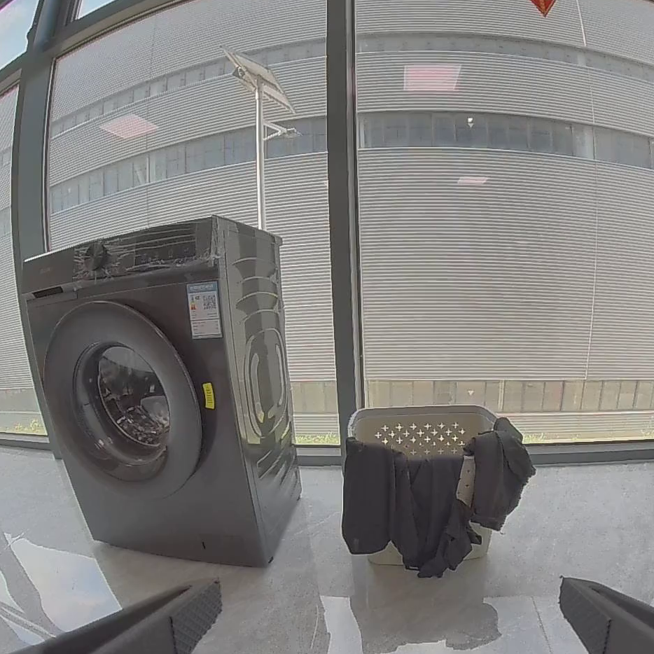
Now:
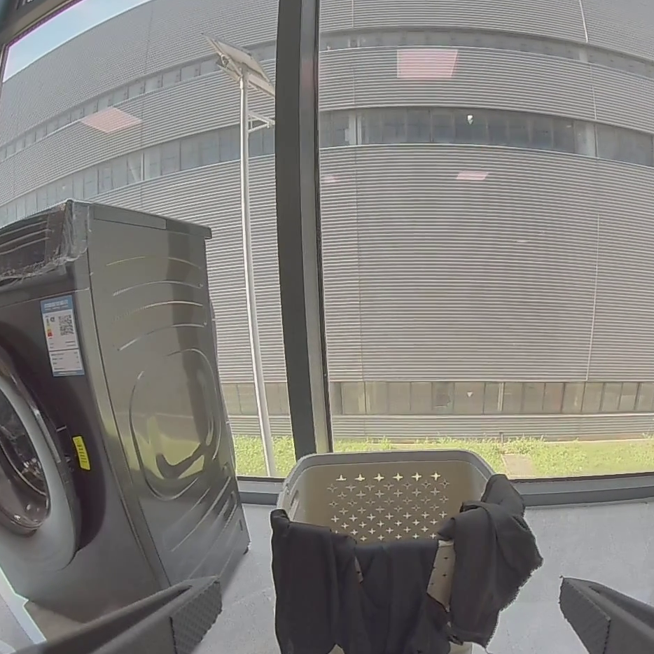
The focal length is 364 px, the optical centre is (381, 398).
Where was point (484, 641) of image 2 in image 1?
[498, 527]
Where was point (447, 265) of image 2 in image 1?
[460, 269]
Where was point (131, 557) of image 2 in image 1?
[235, 480]
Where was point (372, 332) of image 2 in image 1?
[400, 322]
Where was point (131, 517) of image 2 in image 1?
[241, 445]
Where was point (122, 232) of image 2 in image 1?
[240, 240]
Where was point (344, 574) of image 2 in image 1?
[399, 481]
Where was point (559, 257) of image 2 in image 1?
[548, 262]
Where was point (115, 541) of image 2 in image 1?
[223, 472]
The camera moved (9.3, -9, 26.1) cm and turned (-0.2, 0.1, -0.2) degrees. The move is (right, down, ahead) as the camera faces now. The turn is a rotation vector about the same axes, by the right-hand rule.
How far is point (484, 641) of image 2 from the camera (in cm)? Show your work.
Match in image 1: (498, 527)
Lens distortion: too large to triangulate
Estimated depth ≈ 46.5 cm
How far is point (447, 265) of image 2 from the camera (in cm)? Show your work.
Match in image 1: (460, 269)
Lens distortion: too large to triangulate
Estimated depth ≈ 97.5 cm
